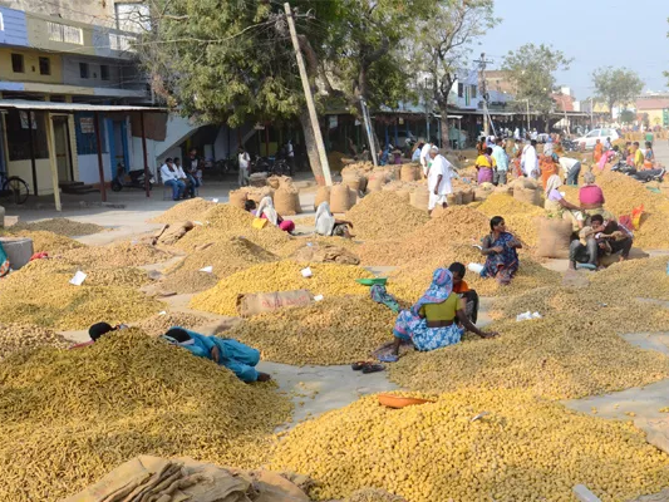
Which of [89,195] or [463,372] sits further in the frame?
[89,195]

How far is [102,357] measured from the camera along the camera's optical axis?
5.84 metres

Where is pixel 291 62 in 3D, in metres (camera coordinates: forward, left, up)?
(25.36, 1.31, 5.81)

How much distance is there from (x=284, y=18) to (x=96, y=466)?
20244 millimetres

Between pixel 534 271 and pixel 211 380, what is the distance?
5551 mm

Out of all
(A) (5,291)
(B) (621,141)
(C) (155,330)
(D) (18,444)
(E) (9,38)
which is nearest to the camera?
(D) (18,444)

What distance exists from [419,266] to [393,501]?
21.2 ft

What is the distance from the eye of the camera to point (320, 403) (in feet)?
20.7

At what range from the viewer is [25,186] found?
21653 millimetres

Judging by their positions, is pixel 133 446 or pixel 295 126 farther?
pixel 295 126

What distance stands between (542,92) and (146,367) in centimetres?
5576

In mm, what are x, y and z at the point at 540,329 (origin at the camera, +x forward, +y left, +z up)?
(7107, -1757, -670)

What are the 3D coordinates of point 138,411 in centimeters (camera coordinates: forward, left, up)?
(553, 132, -108)

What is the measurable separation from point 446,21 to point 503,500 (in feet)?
115

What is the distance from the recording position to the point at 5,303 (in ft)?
30.1

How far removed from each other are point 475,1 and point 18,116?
21968mm

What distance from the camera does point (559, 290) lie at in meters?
8.71

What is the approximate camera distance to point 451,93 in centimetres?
5593

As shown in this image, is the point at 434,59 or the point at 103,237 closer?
the point at 103,237

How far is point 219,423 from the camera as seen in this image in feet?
18.0

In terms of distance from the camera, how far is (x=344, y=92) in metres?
29.4

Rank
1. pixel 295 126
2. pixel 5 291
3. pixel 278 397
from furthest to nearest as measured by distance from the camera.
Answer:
1. pixel 295 126
2. pixel 5 291
3. pixel 278 397

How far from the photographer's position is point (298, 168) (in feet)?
113
